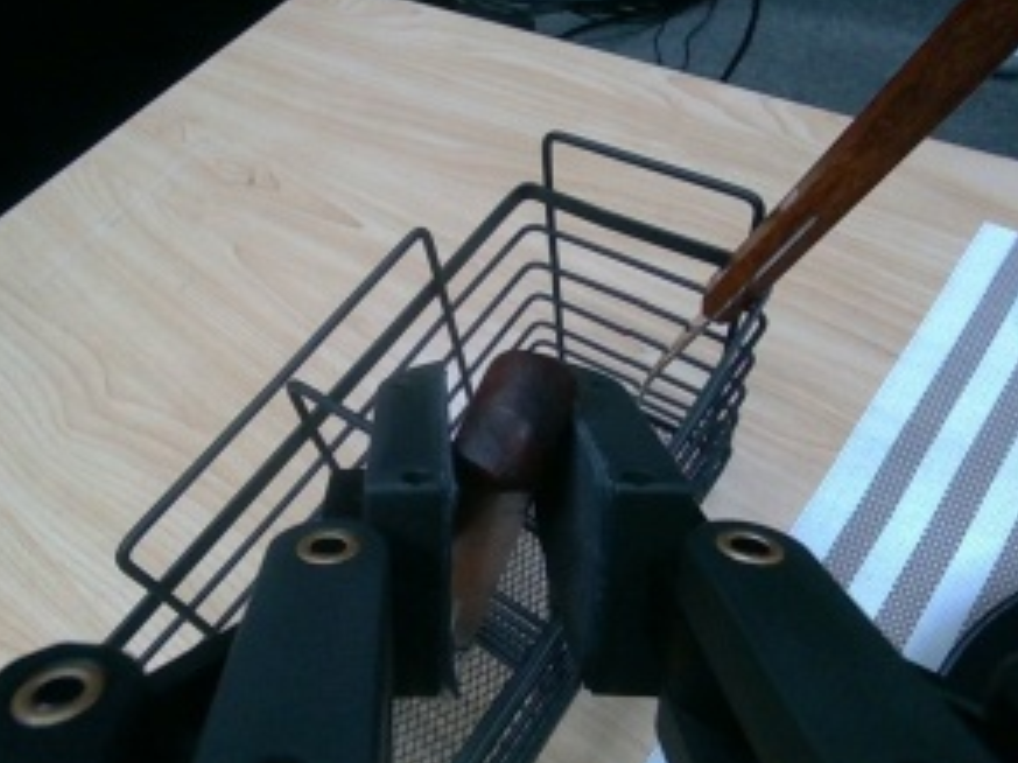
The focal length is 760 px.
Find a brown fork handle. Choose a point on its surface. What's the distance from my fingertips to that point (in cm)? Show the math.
Where the fingertips would meet: at (478, 439), depth ≈ 11.2 cm
Brown fork handle: at (802, 215), depth ≈ 16.7 cm
Ahead = object depth - fingertip depth = 16.7 - 11.2 = 5.5 cm
Right of the fingertips ≈ 7.6 cm
Down from the fingertips ≈ -4.6 cm
Distance = sqrt(ahead^2 + right^2 + down^2) = sqrt(5.5^2 + 7.6^2 + (-4.6)^2) = 10.4 cm
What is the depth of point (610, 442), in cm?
8.4
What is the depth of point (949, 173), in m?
0.368
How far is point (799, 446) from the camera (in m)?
0.304
